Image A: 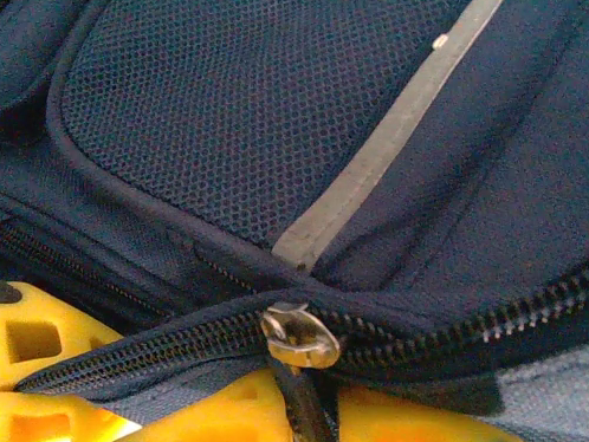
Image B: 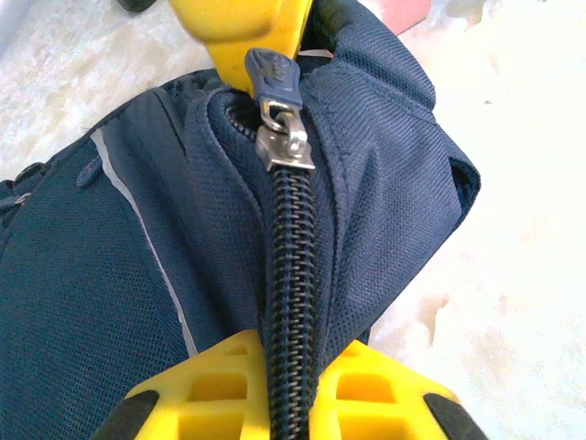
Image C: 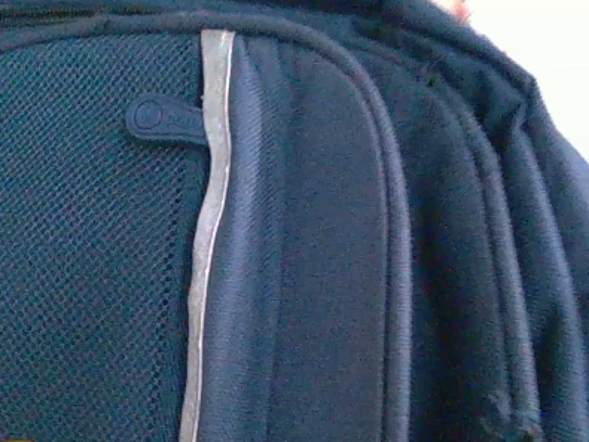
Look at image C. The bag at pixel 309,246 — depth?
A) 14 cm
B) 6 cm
A
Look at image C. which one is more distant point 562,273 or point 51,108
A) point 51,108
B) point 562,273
A
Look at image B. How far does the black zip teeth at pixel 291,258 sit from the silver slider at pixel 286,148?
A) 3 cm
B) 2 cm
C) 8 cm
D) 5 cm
B
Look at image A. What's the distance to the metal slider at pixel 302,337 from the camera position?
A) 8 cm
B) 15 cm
A
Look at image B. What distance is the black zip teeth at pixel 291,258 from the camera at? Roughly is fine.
6 cm
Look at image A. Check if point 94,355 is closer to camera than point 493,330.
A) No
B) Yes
A
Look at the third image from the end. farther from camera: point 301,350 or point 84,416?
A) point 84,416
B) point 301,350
A
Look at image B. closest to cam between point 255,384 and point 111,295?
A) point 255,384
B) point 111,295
A
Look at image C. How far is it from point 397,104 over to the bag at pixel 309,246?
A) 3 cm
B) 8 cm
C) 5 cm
C
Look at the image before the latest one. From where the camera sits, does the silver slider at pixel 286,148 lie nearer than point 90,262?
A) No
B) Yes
B
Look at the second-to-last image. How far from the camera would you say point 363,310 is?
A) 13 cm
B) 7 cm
B
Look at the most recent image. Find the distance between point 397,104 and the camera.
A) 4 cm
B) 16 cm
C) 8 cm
B
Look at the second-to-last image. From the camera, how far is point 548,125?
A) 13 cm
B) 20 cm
B
